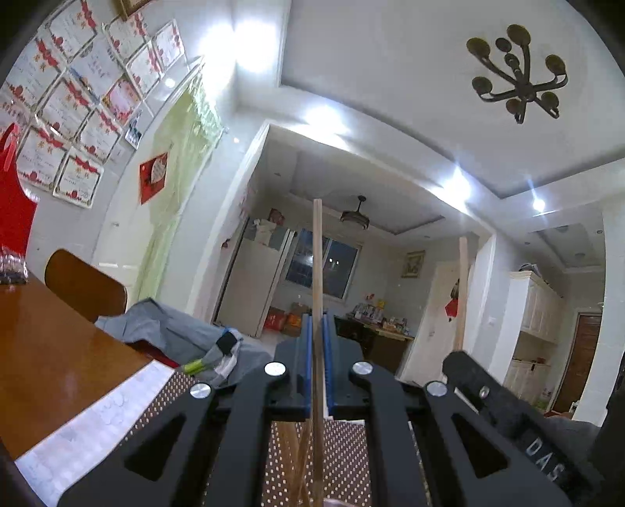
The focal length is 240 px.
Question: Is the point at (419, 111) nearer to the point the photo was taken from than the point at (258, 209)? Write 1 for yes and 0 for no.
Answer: 1

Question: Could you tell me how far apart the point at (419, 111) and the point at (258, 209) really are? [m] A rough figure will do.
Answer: 3.1 meters

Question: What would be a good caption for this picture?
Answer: A black gripper with a slim wooden stick between its jaws in a brightly lit home with certificates on the wall.

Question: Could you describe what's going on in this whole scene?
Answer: A black gripper points into a bright home interior, with a thin wooden stick standing upright between its jaws. A brown table with a chair and some grey fabric is on the left, below a wall covered in certificates. Beyond a wide opening is another room with a window and a cluttered counter, and a dark multi-armed light fixture hangs from the ceiling.

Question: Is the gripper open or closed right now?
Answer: Nearly closed, with a narrow gap

